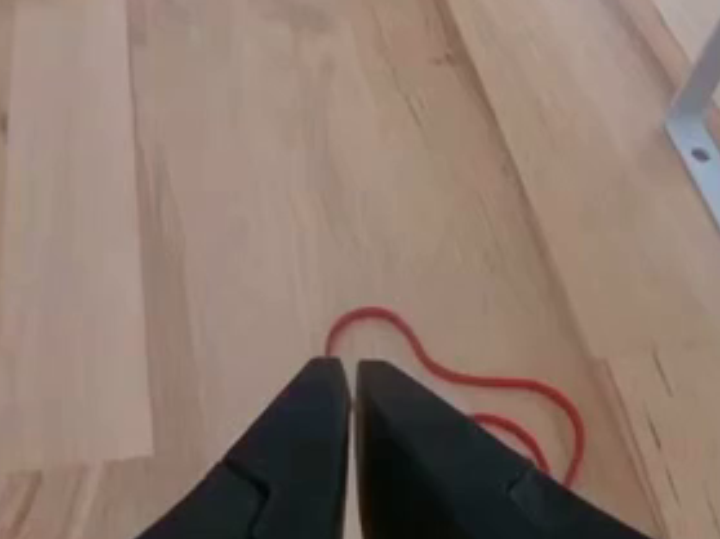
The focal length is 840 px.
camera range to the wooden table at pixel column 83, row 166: 30 cm.
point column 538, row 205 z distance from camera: 31 cm.
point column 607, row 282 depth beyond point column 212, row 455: 5 cm.
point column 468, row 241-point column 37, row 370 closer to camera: Point column 37, row 370.
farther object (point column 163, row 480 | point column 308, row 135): Point column 308, row 135.
